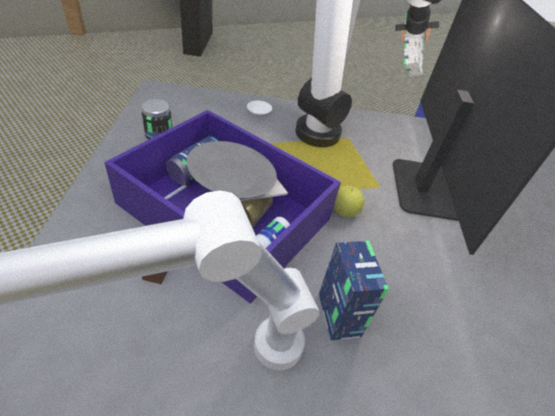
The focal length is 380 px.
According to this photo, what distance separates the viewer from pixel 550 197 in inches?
42.27

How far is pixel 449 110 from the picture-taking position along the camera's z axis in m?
0.886

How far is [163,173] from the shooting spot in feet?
3.095

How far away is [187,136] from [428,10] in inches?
30.00

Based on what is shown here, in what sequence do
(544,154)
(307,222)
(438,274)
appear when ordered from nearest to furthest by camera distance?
(544,154) < (307,222) < (438,274)

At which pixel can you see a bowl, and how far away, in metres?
[259,107], 1.230 metres

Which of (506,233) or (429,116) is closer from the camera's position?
(506,233)

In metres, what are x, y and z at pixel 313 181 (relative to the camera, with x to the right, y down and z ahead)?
(0.081, -0.060, 0.869)

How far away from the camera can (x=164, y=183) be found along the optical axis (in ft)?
3.072

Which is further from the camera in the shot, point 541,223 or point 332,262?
point 541,223

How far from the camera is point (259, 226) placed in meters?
0.871

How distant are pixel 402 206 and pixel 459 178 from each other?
0.165 metres

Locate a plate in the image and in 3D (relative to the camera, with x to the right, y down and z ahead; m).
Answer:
(232,169), at (-0.103, -0.088, 0.862)

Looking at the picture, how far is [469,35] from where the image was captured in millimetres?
901

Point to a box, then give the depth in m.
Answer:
(351, 290), 0.586 m

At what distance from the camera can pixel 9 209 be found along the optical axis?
1.669 meters

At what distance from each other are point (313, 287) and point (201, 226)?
444mm

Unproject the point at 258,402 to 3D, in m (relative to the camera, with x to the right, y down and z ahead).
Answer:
(-0.030, 0.310, 0.613)

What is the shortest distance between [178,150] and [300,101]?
1.237ft

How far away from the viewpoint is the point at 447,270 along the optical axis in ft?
2.772
